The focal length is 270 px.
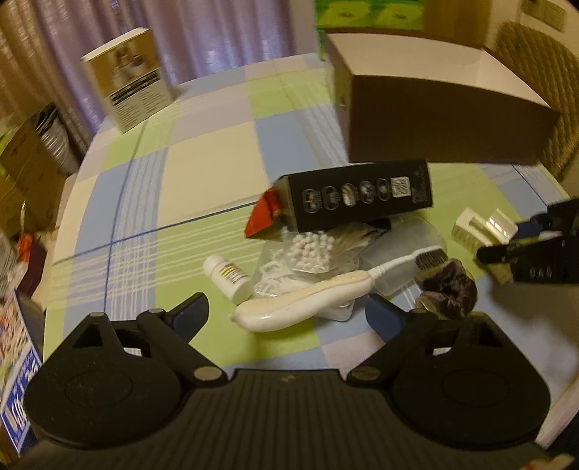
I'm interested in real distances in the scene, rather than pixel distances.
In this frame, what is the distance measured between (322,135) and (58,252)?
1.445 ft

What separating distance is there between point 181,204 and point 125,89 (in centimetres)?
31.4

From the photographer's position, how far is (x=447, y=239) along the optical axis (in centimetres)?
25.2

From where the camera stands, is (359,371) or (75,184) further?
(75,184)

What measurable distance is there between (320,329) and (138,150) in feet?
1.37

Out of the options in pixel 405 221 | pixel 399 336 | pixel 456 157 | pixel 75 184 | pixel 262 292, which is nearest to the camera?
pixel 399 336

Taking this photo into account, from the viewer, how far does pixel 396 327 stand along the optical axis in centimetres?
10.3

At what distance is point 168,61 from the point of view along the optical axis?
43.73 inches

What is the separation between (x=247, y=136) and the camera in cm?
38.9

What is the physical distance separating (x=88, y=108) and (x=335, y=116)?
4.861 feet

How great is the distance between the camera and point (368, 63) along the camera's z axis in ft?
1.38

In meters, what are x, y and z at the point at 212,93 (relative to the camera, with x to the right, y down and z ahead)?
(-0.157, -0.289, 0.499)

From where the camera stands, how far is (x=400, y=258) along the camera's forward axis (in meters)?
0.20

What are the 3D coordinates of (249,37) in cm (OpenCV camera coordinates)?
(-19.6, -101.6, 114.0)

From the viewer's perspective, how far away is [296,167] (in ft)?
1.10

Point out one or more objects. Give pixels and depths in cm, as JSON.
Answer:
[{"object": "long black carton", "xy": [358, 197], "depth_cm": 20.3}, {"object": "dark purple fabric scrunchie", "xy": [449, 286], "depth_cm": 19.3}, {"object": "white-handled brush", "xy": [308, 300], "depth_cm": 18.5}, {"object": "small white pill bottle", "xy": [228, 277], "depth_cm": 22.7}]

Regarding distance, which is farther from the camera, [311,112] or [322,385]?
[311,112]

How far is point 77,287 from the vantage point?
10.42 inches
